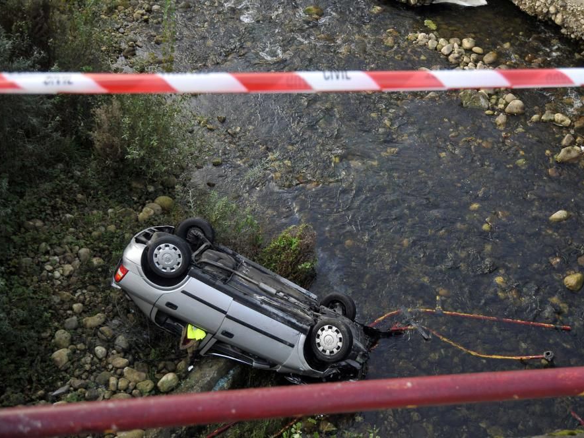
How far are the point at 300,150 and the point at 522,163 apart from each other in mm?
3223

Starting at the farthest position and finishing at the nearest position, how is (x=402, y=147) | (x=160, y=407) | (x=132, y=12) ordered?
(x=132, y=12)
(x=402, y=147)
(x=160, y=407)

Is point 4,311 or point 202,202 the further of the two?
point 202,202

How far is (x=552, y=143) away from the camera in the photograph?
31.8 feet

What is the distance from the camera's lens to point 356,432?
6.24m

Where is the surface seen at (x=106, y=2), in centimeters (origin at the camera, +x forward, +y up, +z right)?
(1093, 364, -312)

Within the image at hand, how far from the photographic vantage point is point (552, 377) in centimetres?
223

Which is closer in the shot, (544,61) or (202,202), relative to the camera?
(202,202)

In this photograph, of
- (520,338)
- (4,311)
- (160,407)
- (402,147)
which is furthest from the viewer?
(402,147)

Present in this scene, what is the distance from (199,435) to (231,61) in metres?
6.51

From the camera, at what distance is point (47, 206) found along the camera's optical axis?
6.81 metres

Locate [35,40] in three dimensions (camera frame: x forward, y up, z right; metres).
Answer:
(7.58, 2.09, -2.99)

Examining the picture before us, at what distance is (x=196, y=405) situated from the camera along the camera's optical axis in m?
2.06

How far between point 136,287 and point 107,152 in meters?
2.21

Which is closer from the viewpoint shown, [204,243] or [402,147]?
[204,243]

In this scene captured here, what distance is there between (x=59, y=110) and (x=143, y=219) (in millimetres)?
1726

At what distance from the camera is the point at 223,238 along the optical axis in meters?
7.12

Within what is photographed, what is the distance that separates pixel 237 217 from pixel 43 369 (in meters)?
2.80

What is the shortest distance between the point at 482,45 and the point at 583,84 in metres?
7.87

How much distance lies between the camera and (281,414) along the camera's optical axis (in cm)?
207

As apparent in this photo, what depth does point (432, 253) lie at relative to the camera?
8.10 m

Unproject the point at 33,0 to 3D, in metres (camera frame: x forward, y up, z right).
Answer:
(7.44, 2.50, -2.97)

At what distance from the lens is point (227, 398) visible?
2071mm
